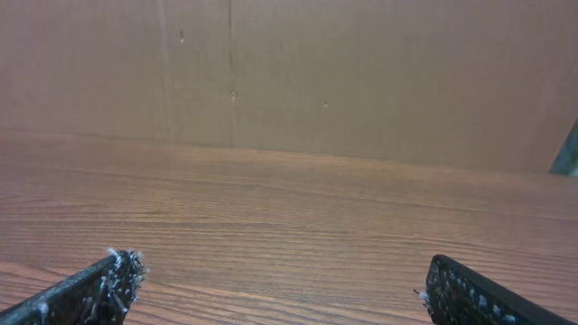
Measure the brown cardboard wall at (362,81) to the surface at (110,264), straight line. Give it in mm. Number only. 557
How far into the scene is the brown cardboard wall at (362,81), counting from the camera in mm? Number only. 569
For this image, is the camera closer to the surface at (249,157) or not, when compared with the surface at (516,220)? No
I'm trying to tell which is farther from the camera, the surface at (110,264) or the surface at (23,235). surface at (23,235)
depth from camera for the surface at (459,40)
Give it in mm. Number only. 520
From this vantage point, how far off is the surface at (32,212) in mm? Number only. 411
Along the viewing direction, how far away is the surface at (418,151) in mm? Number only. 612
